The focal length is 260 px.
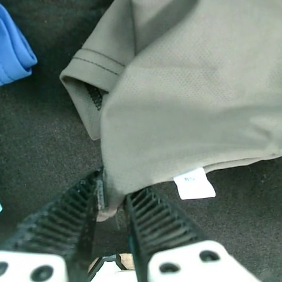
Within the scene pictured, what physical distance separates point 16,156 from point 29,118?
3.6 cm

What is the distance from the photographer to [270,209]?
23.3 centimetres

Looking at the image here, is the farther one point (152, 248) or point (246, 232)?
point (246, 232)

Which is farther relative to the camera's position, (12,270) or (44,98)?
(44,98)

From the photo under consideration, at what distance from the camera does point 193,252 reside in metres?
0.08

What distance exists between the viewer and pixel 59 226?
0.09 m

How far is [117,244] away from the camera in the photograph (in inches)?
9.63

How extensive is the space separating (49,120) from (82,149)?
0.04 metres

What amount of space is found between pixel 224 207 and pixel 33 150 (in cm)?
17.4

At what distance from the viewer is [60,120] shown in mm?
218

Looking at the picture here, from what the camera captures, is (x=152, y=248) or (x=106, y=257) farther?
(x=106, y=257)

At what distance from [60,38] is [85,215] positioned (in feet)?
0.49

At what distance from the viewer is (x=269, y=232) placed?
9.35 inches

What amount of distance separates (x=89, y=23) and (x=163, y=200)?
148 mm

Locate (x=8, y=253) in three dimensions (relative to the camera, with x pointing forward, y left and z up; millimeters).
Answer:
(74, 37, -31)

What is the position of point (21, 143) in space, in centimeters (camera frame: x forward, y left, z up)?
(22.6, 10.1, -0.2)

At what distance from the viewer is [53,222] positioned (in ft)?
0.29

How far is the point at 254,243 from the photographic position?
0.24 meters

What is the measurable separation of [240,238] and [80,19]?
0.23 m

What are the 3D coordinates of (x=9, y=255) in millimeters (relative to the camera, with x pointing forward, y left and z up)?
(73, 36, -32)

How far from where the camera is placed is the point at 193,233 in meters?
0.09
